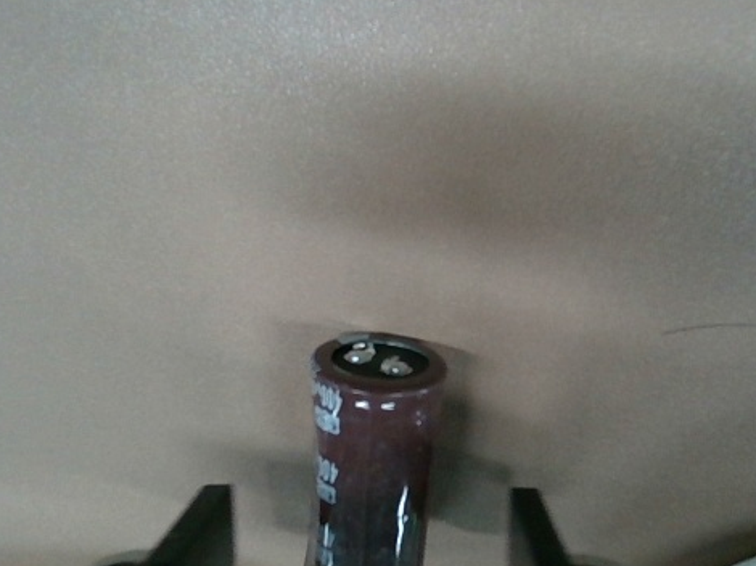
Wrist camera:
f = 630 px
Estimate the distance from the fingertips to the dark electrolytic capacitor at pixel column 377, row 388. It's 0.058 meters.
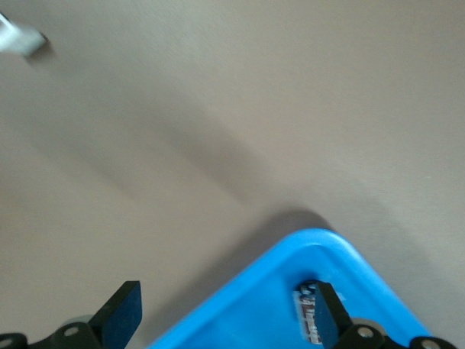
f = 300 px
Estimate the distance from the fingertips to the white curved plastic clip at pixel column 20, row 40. It's 0.249 meters.
